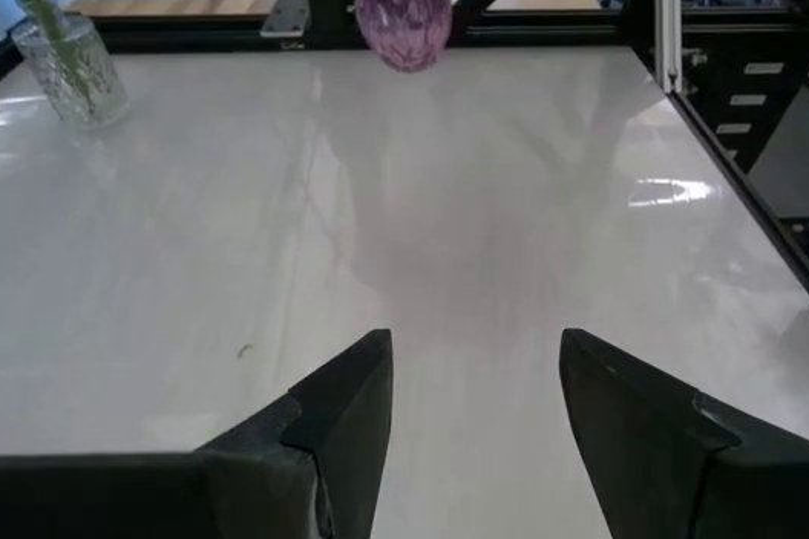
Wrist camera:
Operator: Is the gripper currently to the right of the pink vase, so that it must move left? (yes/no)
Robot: Yes.
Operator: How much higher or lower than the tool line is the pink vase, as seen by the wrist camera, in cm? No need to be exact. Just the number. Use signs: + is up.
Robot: +10
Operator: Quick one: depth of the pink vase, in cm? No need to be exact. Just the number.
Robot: 29
